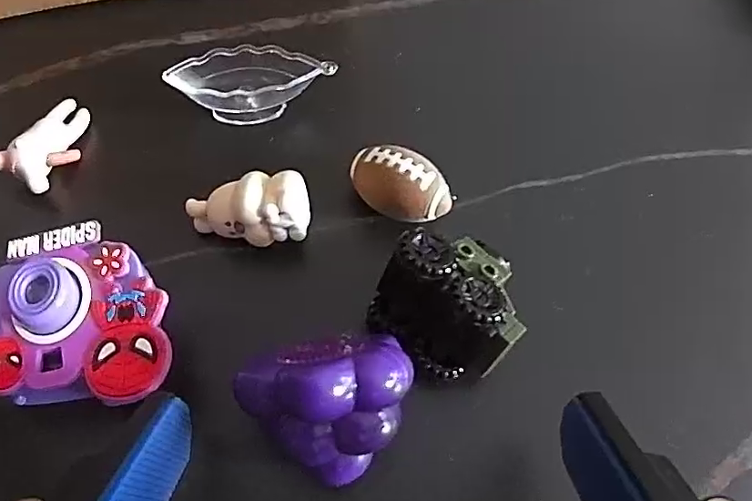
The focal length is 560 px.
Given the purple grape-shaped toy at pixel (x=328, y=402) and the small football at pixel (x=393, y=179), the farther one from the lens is the small football.
